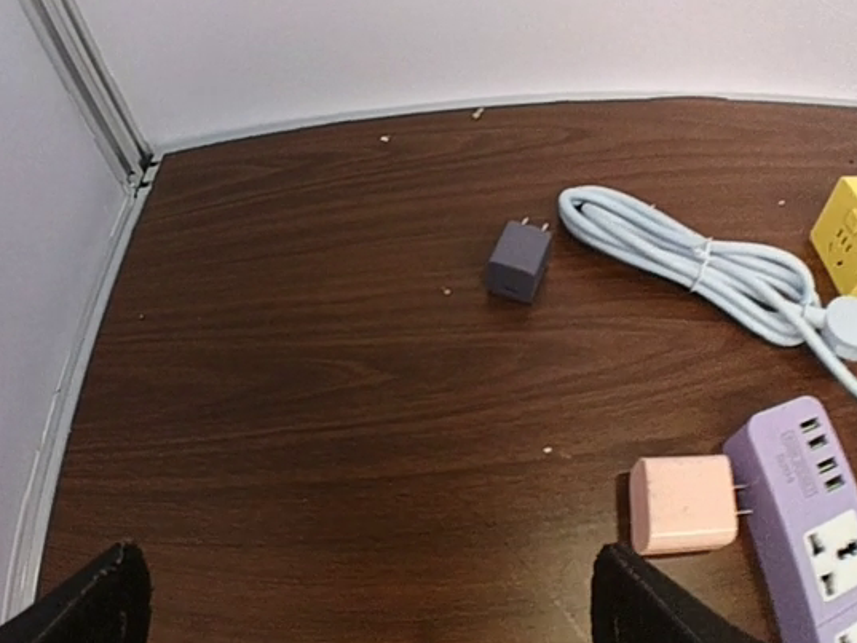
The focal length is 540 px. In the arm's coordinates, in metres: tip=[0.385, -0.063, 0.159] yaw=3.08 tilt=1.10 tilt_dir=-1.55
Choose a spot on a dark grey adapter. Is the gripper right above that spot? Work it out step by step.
Dark grey adapter: at (516, 267)
Going straight down, the gripper lands at: (421, 629)
Error right in the image ~ 0.060 m
Error up in the image ~ 0.173 m
Image right, in the arm's axes = (cos(yaw), sin(yaw)) = (cos(3.08), sin(3.08)) = (-0.998, 0.062)
Image up, in the arm's axes = (-sin(yaw), cos(yaw)) = (-0.062, -0.998)
Move = error right * image right + error up * image up = 0.060 * (-0.998, 0.062) + 0.173 * (-0.062, -0.998) = (-0.071, -0.169) m
New position = tip + move = (0.385, -0.063) + (-0.071, -0.169) = (0.314, -0.232) m
Length of the move = sqrt((-0.071)**2 + (-0.169)**2) = 0.183 m
Lined up (within 0.02 m)? 0.183 >= 0.02, so no
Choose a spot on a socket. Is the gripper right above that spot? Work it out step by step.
Socket: at (789, 461)
Going straight down, the gripper lands at: (421, 629)
Error right in the image ~ 0.174 m
Error up in the image ~ 0.043 m
Image right, in the arm's axes = (cos(yaw), sin(yaw)) = (cos(3.08), sin(3.08)) = (-0.998, 0.062)
Image up, in the arm's axes = (-sin(yaw), cos(yaw)) = (-0.062, -0.998)
Move = error right * image right + error up * image up = 0.174 * (-0.998, 0.062) + 0.043 * (-0.062, -0.998) = (-0.176, -0.032) m
New position = tip + move = (0.385, -0.063) + (-0.176, -0.032) = (0.209, -0.095) m
Length of the move = sqrt((-0.176)**2 + (-0.032)**2) = 0.179 m
Lined up (within 0.02 m)? 0.179 >= 0.02, so no
